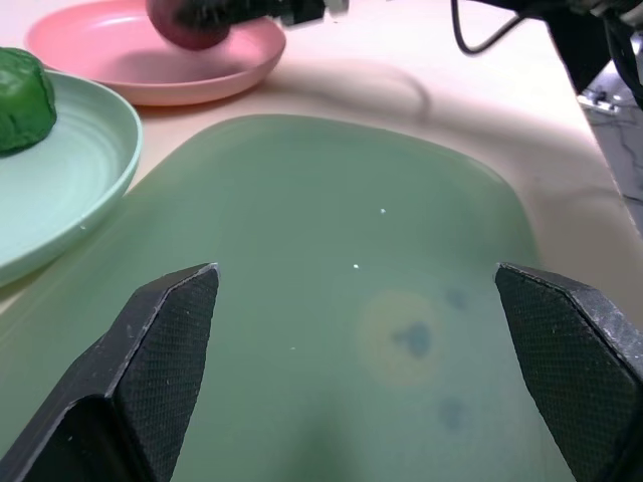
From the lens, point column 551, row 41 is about 47 centimeters away.
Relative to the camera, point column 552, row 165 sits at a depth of 29 centimeters.
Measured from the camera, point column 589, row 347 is 7 centimeters away.
